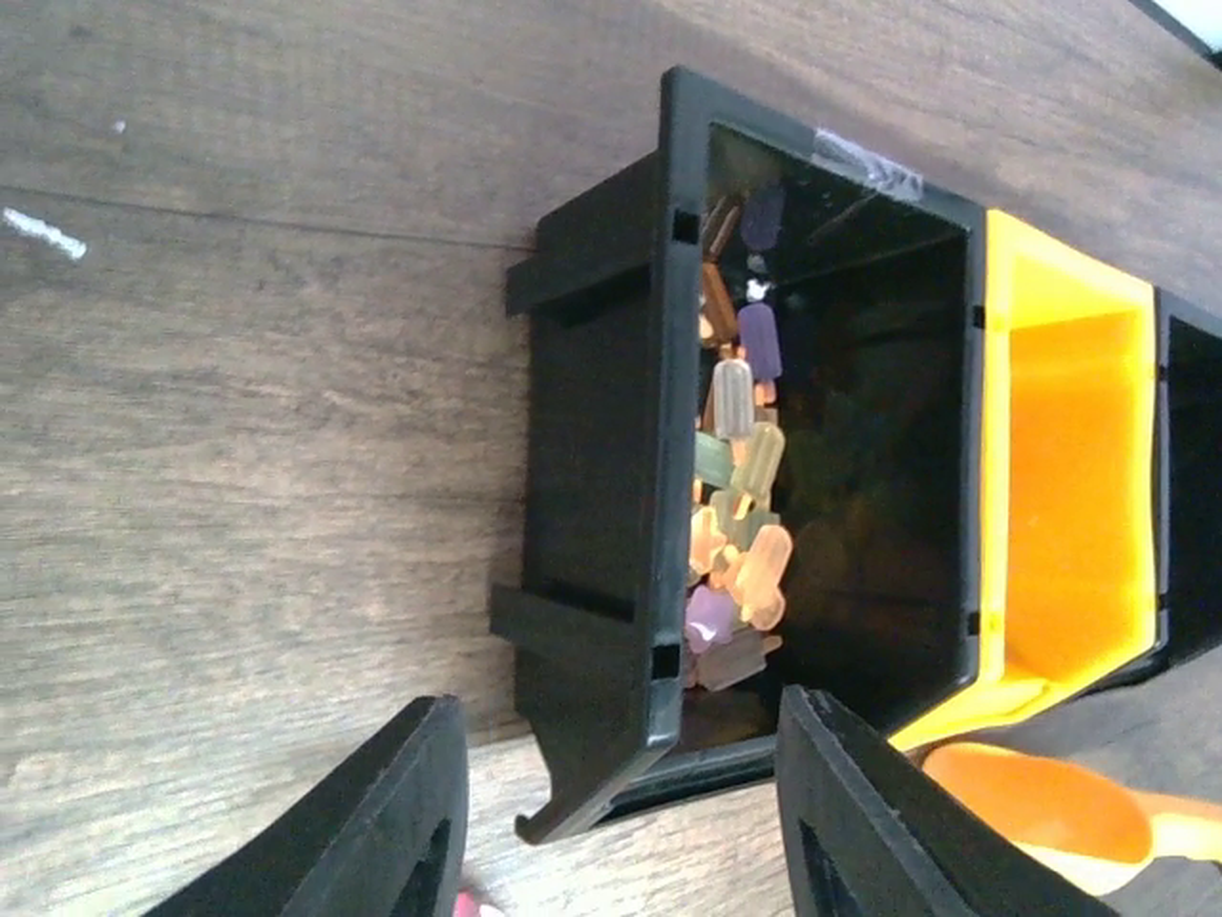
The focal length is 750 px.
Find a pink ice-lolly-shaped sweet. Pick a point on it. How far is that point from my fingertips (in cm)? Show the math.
Where the fingertips would meet: at (623, 737), depth ≈ 9.5 cm
Pink ice-lolly-shaped sweet: at (711, 612), depth ≈ 24.7 cm
Forward = object depth - fingertip depth = 24.7 - 9.5 = 15.2 cm
Right of the fingertips ≈ 3.0 cm
Down from the fingertips ≈ 1.4 cm
Straight-line distance = sqrt(forward^2 + right^2 + down^2) = sqrt(15.2^2 + 3.0^2 + 1.4^2) = 15.6 cm
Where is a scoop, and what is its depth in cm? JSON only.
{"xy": [1051, 797], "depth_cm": 32.1}
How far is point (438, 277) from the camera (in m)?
0.207
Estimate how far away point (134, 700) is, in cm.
16.5
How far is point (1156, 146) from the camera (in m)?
0.485
